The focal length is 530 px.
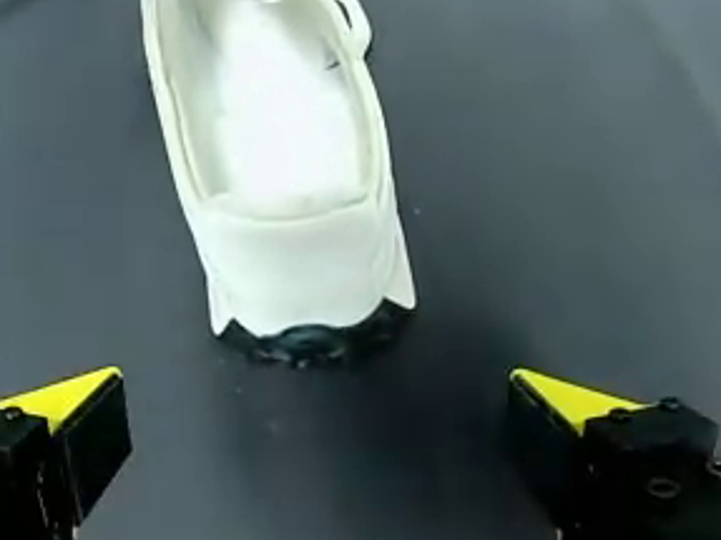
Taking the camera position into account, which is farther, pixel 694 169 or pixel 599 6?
pixel 599 6

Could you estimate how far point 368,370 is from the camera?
23.6 cm

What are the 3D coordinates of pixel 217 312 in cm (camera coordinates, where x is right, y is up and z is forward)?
(-6.3, -2.0, 22.9)

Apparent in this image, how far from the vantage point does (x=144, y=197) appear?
25.9 centimetres

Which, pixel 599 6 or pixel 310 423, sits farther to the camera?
pixel 599 6

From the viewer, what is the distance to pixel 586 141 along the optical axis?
0.266m

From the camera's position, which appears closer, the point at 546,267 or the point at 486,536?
the point at 486,536

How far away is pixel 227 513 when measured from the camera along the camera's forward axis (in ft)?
0.713

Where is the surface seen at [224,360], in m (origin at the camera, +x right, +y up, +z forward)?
(-0.061, -0.043, 0.237)

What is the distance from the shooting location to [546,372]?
23.4 cm

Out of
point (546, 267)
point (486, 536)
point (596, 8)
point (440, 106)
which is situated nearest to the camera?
point (486, 536)

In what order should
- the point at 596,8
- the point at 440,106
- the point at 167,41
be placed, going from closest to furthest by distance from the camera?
1. the point at 167,41
2. the point at 440,106
3. the point at 596,8

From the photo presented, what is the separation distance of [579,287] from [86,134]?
27.9 cm

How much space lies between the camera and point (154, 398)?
0.231 metres

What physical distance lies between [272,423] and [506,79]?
0.716 ft

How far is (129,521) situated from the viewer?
8.43 inches

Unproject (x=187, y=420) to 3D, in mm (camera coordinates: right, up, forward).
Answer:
(-77, -72, 229)

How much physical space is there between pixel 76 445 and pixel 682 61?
36.8cm

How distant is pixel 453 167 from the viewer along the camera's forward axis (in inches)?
10.35

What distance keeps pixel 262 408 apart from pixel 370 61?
19.3cm

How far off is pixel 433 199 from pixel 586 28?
16.0cm

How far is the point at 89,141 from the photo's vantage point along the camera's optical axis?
268mm

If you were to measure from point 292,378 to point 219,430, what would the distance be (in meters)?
0.042
